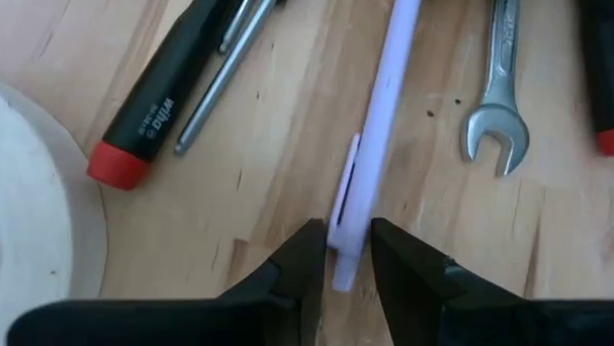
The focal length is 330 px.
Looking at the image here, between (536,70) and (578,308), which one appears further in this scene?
(536,70)

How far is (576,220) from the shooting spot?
0.125m

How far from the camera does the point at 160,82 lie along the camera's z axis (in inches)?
3.60

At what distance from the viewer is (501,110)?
119mm

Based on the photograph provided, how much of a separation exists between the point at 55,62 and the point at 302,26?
7.8 centimetres

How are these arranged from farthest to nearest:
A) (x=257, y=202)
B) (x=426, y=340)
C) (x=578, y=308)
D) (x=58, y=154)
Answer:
(x=257, y=202) → (x=58, y=154) → (x=426, y=340) → (x=578, y=308)

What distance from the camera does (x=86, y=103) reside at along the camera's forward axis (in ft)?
0.328

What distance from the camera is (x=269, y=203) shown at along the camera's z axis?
0.350 feet

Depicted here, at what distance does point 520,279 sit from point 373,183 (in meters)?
0.069

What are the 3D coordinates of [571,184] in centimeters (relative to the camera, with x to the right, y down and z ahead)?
(10.4, 0.5, 12.5)

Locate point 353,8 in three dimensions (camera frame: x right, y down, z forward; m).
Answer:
(0.017, -0.059, 0.116)

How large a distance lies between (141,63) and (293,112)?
0.165 ft

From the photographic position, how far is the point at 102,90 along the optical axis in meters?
0.101

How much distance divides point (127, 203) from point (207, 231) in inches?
0.99

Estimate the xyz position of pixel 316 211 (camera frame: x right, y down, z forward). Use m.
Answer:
(0.003, 0.013, 0.109)

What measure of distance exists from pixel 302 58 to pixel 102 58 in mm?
63

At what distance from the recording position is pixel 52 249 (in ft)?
0.260

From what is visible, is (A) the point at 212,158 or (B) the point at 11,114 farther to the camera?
(A) the point at 212,158

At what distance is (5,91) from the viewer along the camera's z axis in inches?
3.40

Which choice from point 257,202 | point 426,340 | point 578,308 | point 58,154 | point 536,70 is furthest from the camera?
point 536,70

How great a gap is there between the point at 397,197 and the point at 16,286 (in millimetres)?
107

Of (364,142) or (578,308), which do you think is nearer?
(578,308)

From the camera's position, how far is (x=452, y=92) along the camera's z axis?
120 millimetres
